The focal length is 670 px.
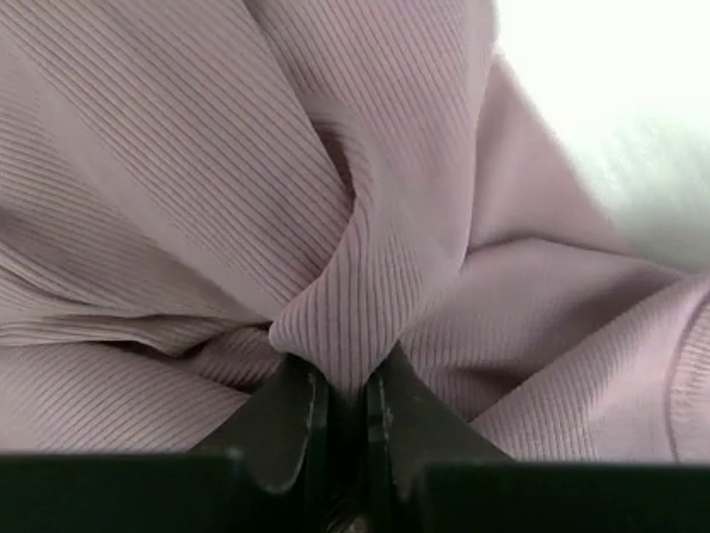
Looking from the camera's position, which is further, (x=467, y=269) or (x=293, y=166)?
(x=467, y=269)

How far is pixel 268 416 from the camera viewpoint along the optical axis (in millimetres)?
92

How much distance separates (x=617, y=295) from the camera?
165mm

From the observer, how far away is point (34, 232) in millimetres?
146

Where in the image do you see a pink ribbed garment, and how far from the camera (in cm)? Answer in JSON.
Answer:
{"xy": [159, 97], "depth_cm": 13.2}

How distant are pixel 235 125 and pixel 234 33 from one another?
0.062ft

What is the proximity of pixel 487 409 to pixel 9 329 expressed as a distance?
110mm

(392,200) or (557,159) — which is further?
(557,159)

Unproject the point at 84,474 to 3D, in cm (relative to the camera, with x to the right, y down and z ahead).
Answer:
(-1.4, 1.1, 3.4)

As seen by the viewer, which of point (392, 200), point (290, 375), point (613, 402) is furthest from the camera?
point (613, 402)

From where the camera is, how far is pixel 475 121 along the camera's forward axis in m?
0.151

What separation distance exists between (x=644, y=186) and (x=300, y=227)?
10.1 centimetres

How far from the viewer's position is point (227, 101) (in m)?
0.133

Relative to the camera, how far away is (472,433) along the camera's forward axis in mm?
87

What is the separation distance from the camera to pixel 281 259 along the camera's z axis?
5.25 inches

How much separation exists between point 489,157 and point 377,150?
0.034 meters

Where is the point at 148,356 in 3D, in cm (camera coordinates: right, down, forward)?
(-4.7, 2.1, 15.3)

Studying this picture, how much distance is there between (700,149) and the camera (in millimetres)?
177
